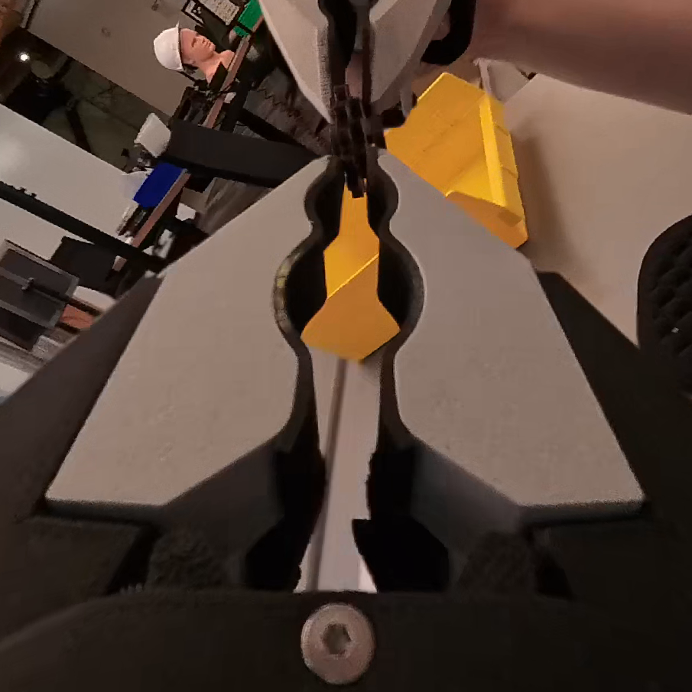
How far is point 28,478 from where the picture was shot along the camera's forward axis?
0.239 feet

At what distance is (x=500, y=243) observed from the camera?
100 mm

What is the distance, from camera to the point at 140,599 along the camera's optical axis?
59 millimetres

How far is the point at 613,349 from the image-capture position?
8.4 centimetres

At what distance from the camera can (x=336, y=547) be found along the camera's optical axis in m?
0.631

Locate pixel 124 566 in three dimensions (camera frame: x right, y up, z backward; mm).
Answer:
(-21, -20, -66)

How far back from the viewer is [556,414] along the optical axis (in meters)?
0.077

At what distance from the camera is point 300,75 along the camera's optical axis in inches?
6.20

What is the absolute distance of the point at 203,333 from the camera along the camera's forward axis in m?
0.087

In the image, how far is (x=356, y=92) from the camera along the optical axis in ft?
0.758
